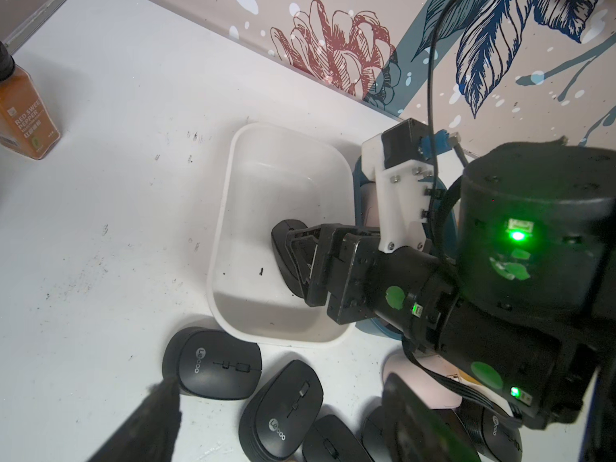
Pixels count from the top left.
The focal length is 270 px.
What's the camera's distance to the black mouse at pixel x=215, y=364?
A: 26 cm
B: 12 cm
A
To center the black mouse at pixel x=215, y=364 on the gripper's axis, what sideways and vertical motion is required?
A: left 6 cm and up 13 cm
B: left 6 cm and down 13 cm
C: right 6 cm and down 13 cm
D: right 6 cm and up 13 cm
B
